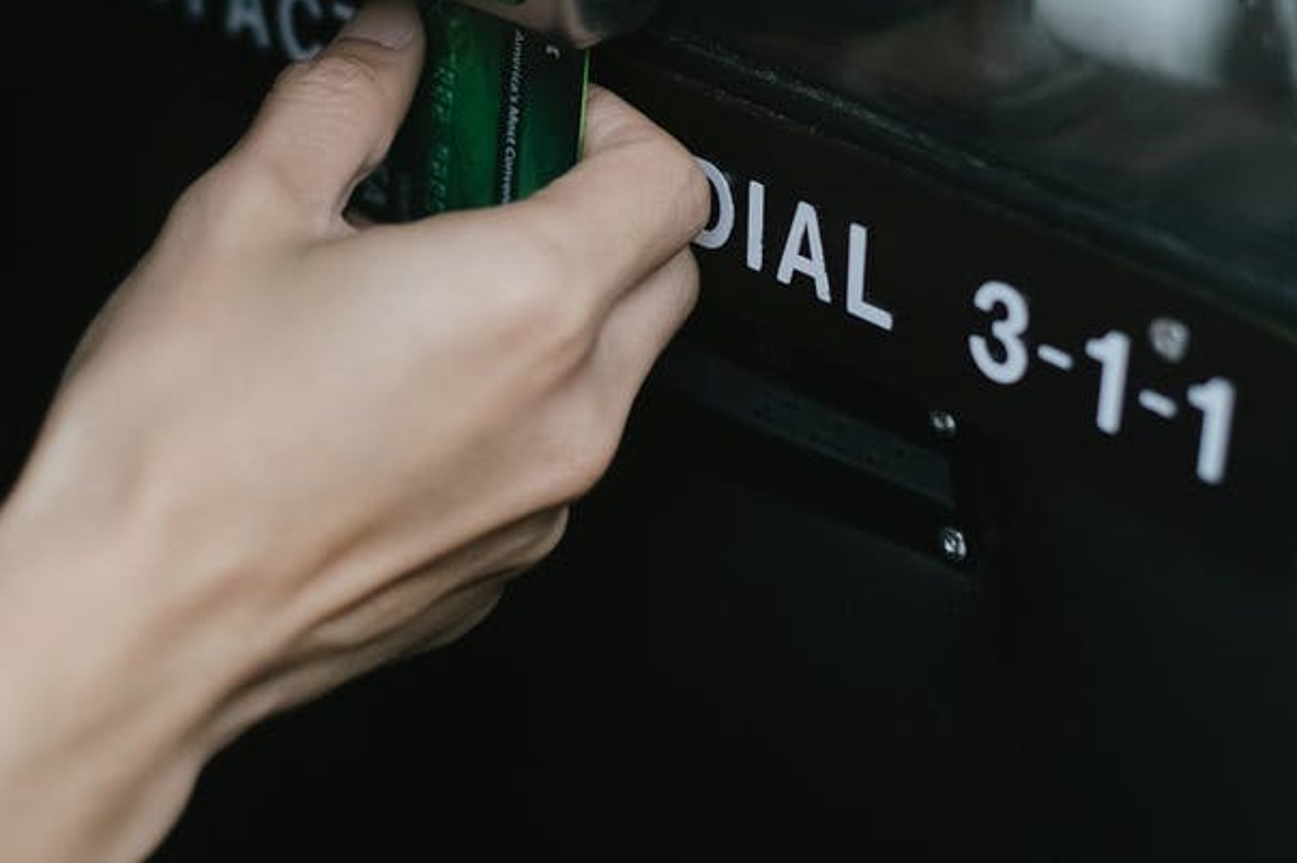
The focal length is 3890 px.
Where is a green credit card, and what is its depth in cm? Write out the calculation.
Pixel: (482, 116)
Edges: (409, 217), (540, 39)
Span in the image = √((540 - 409)² + (217 - 39)²) = 221 px
True span ≈ 5.0 cm
Depth = focal length · true span / span in the image = 3890 · 5.0 / 221 = 88.0 cm
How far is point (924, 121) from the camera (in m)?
0.84
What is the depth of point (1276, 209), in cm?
79.2
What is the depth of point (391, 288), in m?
0.82
